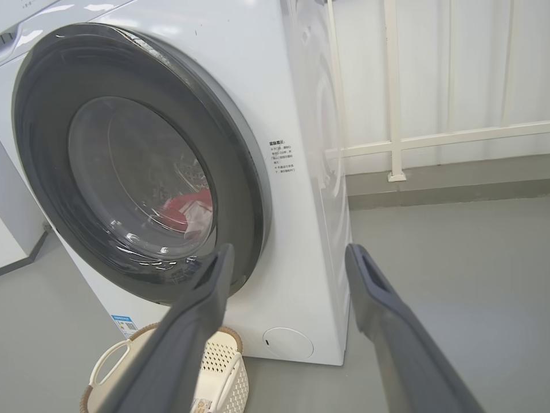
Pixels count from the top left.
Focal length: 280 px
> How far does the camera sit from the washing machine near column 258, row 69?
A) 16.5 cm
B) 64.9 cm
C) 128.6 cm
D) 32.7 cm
D)
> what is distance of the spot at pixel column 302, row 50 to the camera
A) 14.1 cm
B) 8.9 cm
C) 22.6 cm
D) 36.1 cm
D)
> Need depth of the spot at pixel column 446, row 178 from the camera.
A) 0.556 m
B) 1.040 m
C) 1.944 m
B)
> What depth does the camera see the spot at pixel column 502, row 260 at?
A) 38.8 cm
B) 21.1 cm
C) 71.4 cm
C)
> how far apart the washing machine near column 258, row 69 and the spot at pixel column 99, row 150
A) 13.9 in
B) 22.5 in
A)
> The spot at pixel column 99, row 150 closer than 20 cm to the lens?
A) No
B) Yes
A)
